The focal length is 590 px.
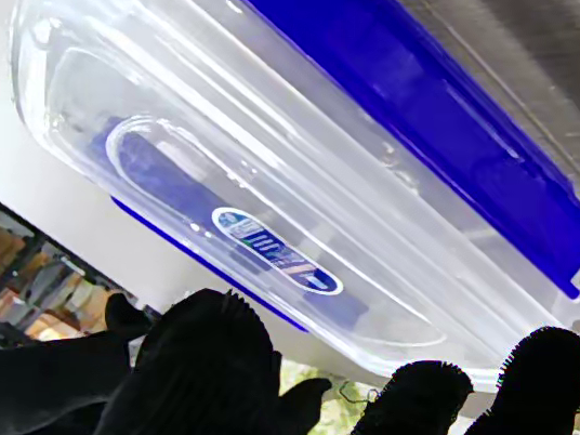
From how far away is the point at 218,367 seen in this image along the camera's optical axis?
8.7 centimetres

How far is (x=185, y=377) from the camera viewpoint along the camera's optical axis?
0.086 m

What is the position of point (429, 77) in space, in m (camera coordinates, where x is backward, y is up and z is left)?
(-0.165, 0.040, -0.040)

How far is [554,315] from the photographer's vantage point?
7.02 inches

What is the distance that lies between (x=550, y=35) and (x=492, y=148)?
0.125 feet

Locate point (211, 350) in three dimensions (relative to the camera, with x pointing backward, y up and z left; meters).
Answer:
(-0.090, -0.019, 0.011)

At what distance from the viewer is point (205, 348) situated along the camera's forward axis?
0.294ft

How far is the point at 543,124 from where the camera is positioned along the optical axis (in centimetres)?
19.9

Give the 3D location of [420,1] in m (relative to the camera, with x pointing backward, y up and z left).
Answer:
(-0.186, 0.070, -0.042)

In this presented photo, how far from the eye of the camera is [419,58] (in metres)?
0.165

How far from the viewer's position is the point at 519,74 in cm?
18.5

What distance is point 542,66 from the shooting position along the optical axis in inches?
6.96

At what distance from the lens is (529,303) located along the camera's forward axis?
0.174 m
